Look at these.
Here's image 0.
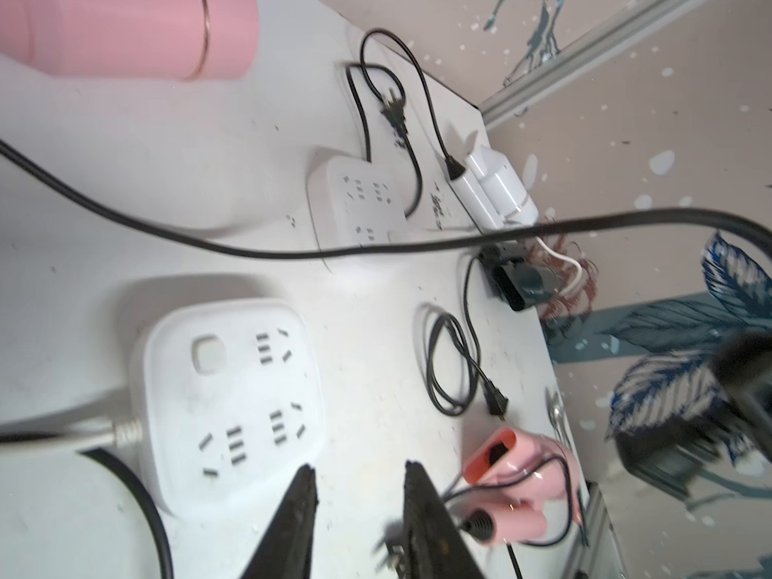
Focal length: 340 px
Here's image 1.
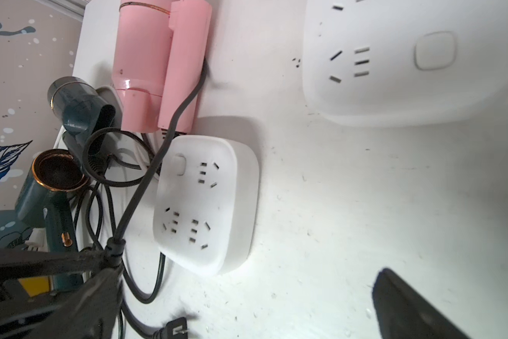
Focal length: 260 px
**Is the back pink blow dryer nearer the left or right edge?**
left

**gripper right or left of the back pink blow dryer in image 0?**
left

